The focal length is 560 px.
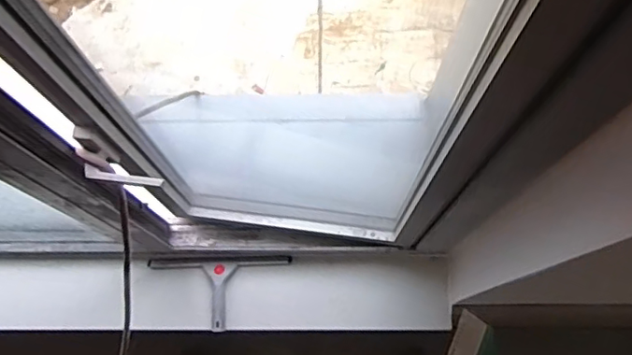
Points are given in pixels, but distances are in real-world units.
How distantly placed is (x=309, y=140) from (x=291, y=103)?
0.16 meters

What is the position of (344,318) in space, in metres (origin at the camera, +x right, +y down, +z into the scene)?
(0.076, 0.376, 1.499)

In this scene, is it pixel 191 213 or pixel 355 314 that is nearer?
pixel 191 213

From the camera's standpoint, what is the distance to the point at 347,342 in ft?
7.02

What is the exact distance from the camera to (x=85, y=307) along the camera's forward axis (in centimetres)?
149.1

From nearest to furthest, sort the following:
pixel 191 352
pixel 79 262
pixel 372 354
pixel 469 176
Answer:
pixel 469 176 < pixel 79 262 < pixel 191 352 < pixel 372 354

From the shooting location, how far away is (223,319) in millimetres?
1409

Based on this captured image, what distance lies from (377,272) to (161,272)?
56.2 centimetres

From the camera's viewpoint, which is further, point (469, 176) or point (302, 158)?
point (302, 158)

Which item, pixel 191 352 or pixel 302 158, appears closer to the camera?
pixel 302 158

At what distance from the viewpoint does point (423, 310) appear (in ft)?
4.88

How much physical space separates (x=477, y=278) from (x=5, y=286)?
124.2 cm

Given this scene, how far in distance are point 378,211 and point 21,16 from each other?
105.6 cm

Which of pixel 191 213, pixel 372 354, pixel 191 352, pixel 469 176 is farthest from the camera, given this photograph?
pixel 372 354

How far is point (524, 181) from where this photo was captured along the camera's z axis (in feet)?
2.73

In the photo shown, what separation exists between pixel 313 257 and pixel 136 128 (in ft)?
2.21

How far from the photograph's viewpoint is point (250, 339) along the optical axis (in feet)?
6.49

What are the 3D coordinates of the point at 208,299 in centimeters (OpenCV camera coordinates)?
(-27.3, 30.8, 141.9)

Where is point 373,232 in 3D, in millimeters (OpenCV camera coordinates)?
(138, 131, 1344)

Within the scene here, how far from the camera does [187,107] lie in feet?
5.17

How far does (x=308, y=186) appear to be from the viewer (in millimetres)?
1554

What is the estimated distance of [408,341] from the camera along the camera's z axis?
7.136ft

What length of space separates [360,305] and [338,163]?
0.39 meters
